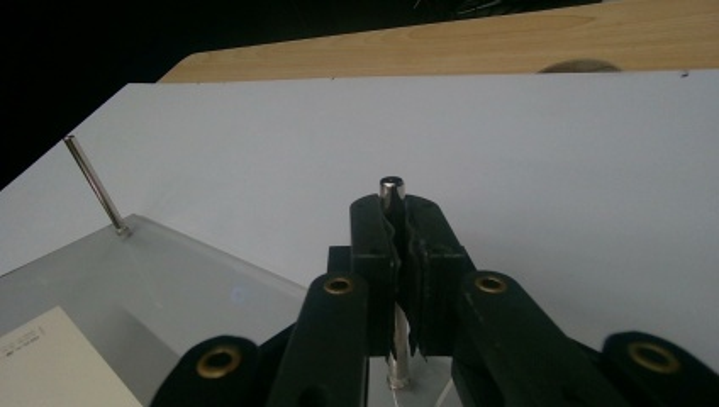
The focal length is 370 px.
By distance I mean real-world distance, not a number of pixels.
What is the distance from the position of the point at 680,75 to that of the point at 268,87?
10.47 inches

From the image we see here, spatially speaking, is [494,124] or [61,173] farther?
[61,173]

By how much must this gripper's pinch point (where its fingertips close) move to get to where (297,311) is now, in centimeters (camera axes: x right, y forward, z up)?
(-3.4, 3.8, -3.5)

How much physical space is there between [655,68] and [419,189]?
0.137m

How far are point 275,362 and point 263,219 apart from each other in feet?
0.480

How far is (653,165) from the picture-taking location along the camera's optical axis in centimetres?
13.4

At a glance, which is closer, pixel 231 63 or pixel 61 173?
pixel 61 173

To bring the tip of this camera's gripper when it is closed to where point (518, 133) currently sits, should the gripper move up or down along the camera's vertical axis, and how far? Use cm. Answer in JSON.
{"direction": "up", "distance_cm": 4.1}

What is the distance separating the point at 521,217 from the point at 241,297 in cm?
12.6

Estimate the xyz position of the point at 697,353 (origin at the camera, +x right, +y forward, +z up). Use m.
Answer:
(0.090, 0.097, -0.039)

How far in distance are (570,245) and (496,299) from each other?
80 millimetres

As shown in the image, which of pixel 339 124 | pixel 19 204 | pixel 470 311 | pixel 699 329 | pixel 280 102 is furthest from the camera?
pixel 19 204

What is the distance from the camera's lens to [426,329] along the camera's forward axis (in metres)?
0.078

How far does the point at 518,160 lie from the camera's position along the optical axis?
159 millimetres

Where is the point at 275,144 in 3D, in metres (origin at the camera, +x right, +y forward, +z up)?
(-0.055, 0.246, 0.040)

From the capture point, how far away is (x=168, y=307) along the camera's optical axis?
185 mm

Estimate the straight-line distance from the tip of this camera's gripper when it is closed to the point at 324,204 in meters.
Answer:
0.082

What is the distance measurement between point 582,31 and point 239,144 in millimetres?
237

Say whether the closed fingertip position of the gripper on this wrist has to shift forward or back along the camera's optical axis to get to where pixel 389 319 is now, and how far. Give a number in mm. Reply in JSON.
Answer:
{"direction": "back", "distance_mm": 36}

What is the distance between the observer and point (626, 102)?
6.15 inches

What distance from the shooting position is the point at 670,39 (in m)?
0.193

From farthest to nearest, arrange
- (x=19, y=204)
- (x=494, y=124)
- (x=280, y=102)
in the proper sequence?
(x=19, y=204) > (x=280, y=102) > (x=494, y=124)

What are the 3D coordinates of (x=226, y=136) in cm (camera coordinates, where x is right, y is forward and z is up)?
(-10.1, 28.2, 5.2)

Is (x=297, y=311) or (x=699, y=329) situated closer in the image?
(x=699, y=329)

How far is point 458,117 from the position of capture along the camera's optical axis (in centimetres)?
19.2

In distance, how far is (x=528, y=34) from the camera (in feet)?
0.808

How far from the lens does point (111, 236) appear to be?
25.4cm
